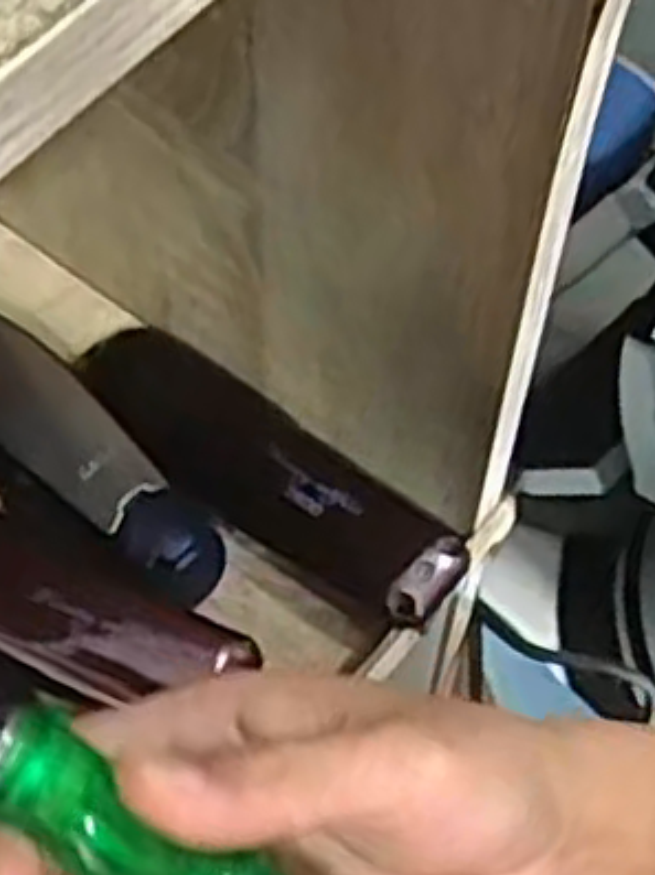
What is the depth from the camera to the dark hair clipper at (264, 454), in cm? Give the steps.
Edge pixels: (88, 349), (401, 574)
Physical size across the view ≈ 12.1 cm
Apparent size = sqrt((401 - 88)^2 + (574 - 349)^2) = 385 px
Focal length ≈ 1400 px
Distance = focal length * physical size / apparent size = 1400 * 12.1 / 385 = 44.0 cm
